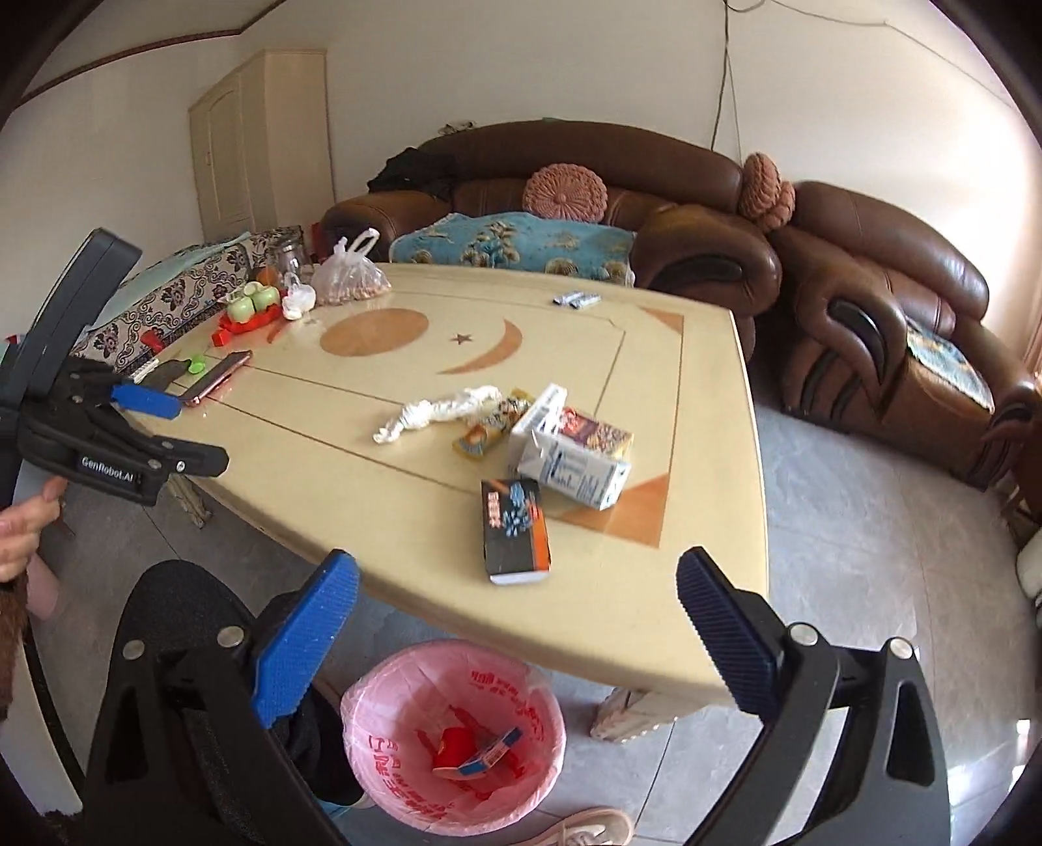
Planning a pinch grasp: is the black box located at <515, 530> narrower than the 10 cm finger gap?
yep
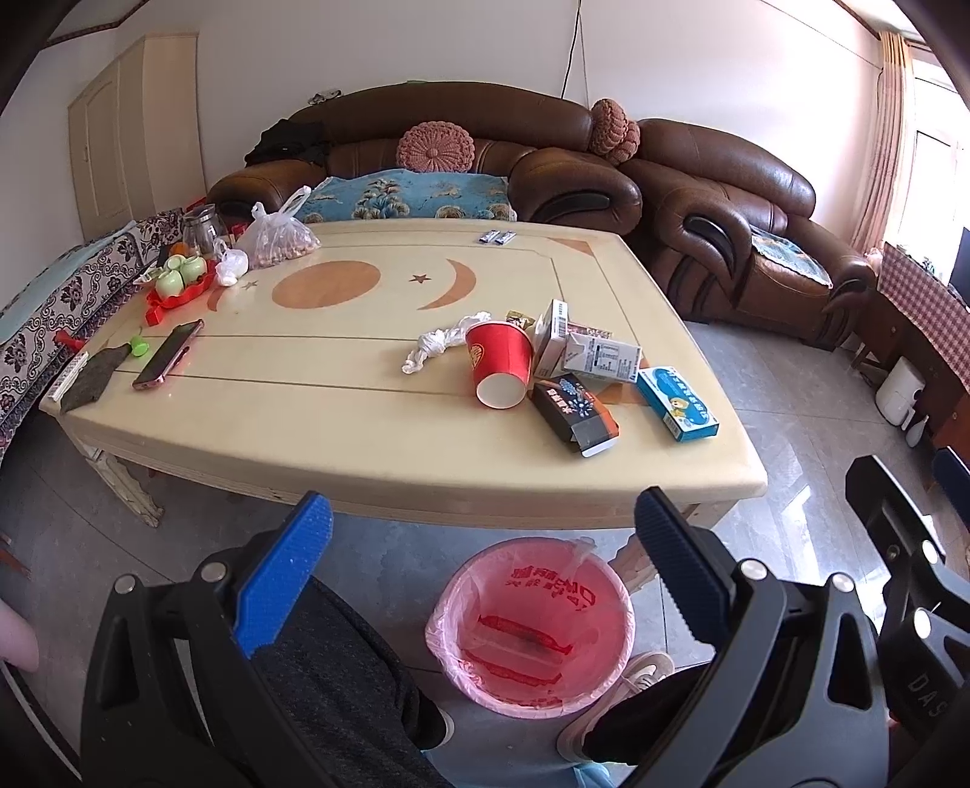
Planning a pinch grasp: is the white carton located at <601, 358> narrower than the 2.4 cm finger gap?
nope
